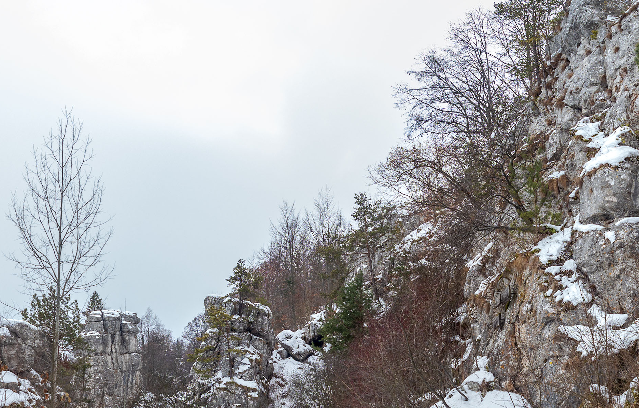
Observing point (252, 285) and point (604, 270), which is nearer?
point (604, 270)

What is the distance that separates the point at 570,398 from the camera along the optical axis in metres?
9.64

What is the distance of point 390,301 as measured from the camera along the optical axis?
21.7m

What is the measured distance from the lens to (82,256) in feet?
29.7

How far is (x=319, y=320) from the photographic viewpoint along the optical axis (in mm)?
29650

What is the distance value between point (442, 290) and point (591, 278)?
6893mm

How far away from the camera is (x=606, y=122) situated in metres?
13.2

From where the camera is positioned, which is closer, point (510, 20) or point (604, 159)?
point (604, 159)

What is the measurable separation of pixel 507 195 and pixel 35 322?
15.7 m

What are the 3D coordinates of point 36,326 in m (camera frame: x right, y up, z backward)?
(-10.04, -4.36, -20.76)

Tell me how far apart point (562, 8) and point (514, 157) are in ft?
15.7

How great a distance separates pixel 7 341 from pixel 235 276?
14.3 metres

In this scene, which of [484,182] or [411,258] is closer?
[484,182]

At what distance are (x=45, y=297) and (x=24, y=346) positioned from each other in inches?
529

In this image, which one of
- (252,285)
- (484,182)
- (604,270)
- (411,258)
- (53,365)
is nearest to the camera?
(53,365)

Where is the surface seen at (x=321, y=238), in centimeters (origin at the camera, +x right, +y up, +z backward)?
(9, -254, -4249)

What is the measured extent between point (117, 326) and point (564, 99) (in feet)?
109

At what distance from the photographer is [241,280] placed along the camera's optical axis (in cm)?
3293

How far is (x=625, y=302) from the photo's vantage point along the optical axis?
9972 mm

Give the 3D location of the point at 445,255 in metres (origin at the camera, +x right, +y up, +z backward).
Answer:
(3.76, -1.62, -18.44)

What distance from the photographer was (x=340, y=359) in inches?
878

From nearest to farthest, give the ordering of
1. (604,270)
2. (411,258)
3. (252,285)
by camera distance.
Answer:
(604,270), (411,258), (252,285)

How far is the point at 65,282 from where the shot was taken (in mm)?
8971
